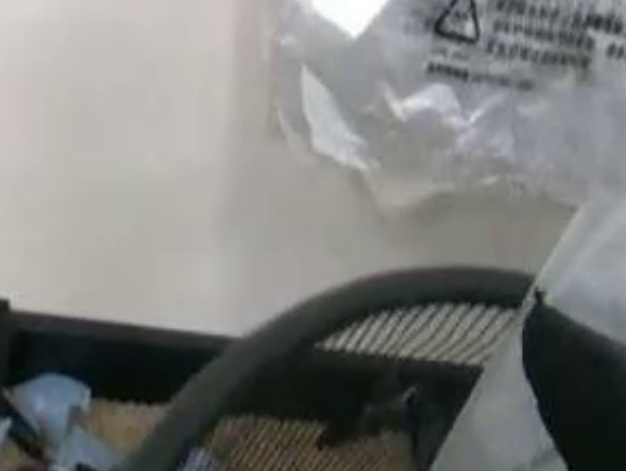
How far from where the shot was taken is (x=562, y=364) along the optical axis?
12.5cm

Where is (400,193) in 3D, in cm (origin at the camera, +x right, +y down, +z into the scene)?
(3.8, -1.3, 32.8)

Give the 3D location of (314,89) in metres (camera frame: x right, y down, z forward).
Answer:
(0.000, -0.043, 0.293)

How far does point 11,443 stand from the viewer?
15.83 inches

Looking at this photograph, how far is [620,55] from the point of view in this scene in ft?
1.029

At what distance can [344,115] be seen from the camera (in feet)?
0.976

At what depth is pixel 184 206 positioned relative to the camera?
40.0 cm

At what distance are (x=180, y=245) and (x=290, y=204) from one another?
6.7 cm

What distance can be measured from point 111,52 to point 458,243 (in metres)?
0.224

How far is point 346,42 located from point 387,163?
0.142ft

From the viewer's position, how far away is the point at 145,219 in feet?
1.310

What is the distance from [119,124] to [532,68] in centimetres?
20.0

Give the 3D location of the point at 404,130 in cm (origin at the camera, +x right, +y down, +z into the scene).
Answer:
(3.7, -3.2, 30.5)

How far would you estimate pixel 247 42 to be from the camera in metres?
0.361

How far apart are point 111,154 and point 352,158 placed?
145 millimetres

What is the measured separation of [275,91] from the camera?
30.1cm

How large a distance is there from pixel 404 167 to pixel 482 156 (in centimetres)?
3.4

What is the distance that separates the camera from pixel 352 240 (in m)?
0.438
